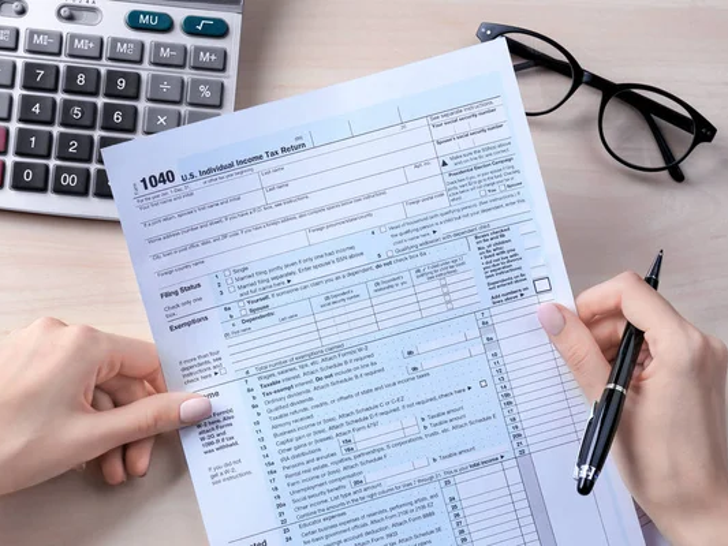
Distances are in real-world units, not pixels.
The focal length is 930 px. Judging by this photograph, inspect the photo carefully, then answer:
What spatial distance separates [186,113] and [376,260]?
184 mm

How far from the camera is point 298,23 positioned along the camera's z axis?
75cm

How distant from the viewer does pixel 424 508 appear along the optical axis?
0.68 metres

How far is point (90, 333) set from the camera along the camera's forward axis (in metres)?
0.66

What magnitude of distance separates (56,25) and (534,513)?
0.51 m

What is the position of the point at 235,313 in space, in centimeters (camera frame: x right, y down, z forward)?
(-9, 3, 67)

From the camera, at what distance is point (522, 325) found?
0.69 metres

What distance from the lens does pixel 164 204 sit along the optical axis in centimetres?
67

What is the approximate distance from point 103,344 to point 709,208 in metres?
0.48

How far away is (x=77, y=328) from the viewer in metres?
0.66

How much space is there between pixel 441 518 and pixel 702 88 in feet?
1.32

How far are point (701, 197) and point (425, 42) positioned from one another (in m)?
0.25

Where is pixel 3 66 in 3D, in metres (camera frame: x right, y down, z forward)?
(-0.27, -0.16, 0.70)

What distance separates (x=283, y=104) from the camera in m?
0.68

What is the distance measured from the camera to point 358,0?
75cm

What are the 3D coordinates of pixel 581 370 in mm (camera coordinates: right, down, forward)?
(156, 70, 670)

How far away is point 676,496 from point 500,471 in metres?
0.12

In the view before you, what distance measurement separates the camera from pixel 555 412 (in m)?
0.69
